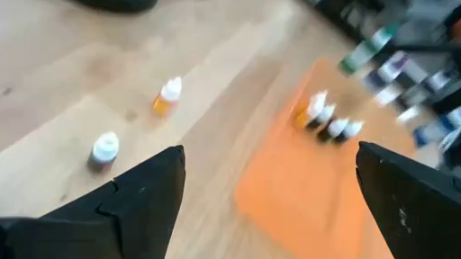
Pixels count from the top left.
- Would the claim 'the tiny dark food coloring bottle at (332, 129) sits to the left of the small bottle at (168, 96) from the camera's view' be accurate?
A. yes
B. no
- B
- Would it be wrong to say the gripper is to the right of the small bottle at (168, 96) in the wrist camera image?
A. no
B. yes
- A
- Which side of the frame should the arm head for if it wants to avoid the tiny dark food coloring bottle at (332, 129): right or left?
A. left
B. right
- A
